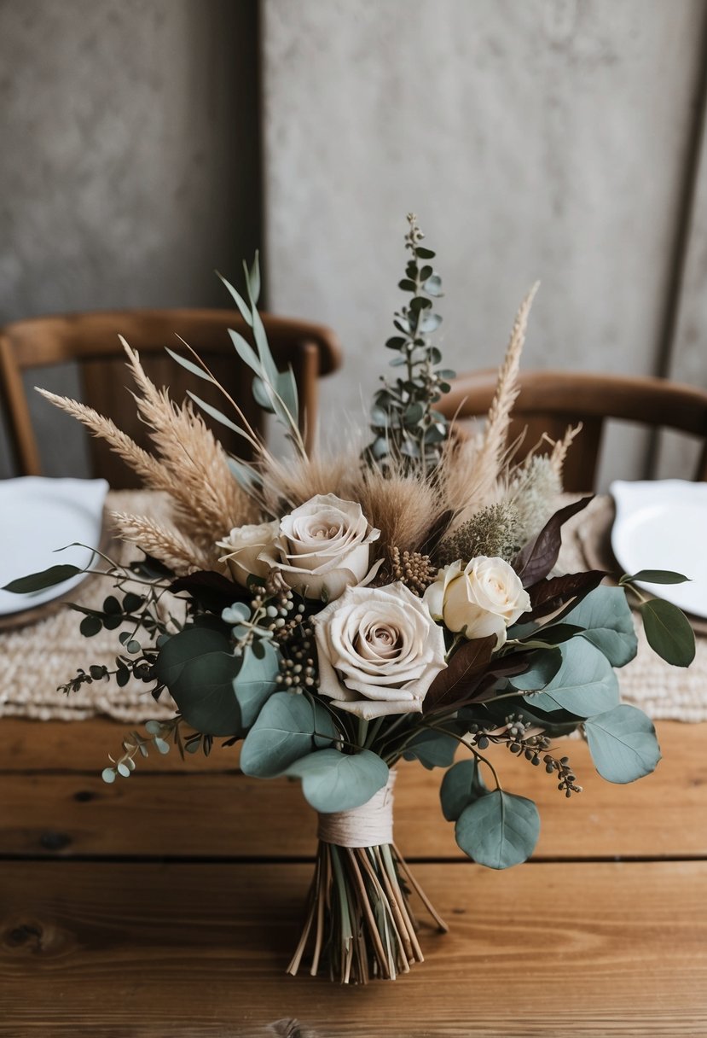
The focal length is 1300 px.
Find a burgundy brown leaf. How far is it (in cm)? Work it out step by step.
Position in the image: (489, 680)
Endpoints: (436, 709), (535, 650)
Span in pixels = sqrt((535 - 436)^2 + (709 - 650)^2) = 115 px
Actual span: about 7.3 cm
Depth = focal length * actual span / span in pixels = 1300 * 7.3 / 115 = 82.5 cm
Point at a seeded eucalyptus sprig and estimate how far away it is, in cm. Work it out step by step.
Position in the image: (418, 377)
Endpoints: (408, 469), (416, 217)
Span in pixels = sqrt((416 - 408)^2 + (469 - 217)^2) = 252 px
Actual span: about 18.0 cm
Depth = focal length * actual span / span in pixels = 1300 * 18.0 / 252 = 92.9 cm
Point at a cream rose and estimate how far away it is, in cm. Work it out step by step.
Position in the image: (378, 651)
Endpoints: (375, 587), (380, 716)
Span in pixels = sqrt((380 - 375)^2 + (716 - 587)^2) = 129 px
Actual span: about 7.8 cm
Depth = focal length * actual span / span in pixels = 1300 * 7.8 / 129 = 78.6 cm
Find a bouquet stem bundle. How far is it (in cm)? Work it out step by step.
Position in the image: (362, 899)
Endpoints: (357, 982), (391, 770)
Span in pixels = sqrt((391 - 357)^2 + (982 - 770)^2) = 215 px
Actual span: about 14.8 cm
Depth = focal length * actual span / span in pixels = 1300 * 14.8 / 215 = 89.5 cm
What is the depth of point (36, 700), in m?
1.14
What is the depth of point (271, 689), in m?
0.80
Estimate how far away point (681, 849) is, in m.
1.01
